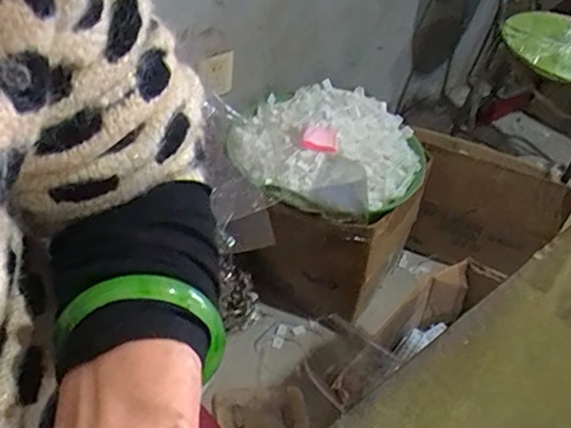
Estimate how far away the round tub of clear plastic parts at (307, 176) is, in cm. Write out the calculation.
Endpoints: (226, 149), (421, 150)
Actual size ~ 37.8 cm
Size in the image = sqrt((421 - 226)**2 + (150 - 149)**2) = 195 px
Focal length ~ 550 px
Depth = focal length * actual size / size in the image = 550 * 37.8 / 195 = 106.6 cm
